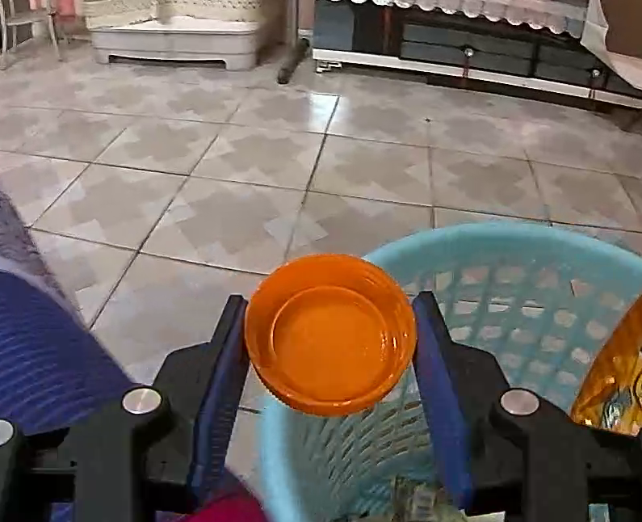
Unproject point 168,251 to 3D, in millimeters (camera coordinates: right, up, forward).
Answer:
(-312, 14, 993)

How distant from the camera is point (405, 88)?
172.7cm

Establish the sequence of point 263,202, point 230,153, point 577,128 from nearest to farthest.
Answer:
point 263,202
point 230,153
point 577,128

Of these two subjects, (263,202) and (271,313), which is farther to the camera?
(263,202)

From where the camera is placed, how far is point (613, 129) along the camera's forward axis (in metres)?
1.594

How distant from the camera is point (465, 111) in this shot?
5.287 ft

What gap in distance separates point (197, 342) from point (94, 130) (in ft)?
2.960

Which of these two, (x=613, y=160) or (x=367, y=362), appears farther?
(x=613, y=160)

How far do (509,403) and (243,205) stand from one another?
108.3 centimetres

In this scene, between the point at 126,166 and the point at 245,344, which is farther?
the point at 126,166

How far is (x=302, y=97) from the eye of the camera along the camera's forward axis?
5.320 feet

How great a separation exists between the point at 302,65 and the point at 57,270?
1.304 meters

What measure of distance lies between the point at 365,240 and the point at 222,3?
3.697 ft

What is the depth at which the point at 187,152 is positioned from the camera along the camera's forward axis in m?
1.303

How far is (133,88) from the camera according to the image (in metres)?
1.635

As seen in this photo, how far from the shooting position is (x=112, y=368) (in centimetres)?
23.0

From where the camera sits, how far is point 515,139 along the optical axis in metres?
1.472

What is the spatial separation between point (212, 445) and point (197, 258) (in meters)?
0.942

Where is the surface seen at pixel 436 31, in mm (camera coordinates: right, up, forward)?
(421, 818, 1635)

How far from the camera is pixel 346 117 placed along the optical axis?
1.515m

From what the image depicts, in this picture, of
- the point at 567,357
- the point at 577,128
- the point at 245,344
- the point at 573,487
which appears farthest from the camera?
the point at 577,128

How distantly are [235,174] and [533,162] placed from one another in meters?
0.853

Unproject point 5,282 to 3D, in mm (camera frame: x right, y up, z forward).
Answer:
(-165, -17, 225)
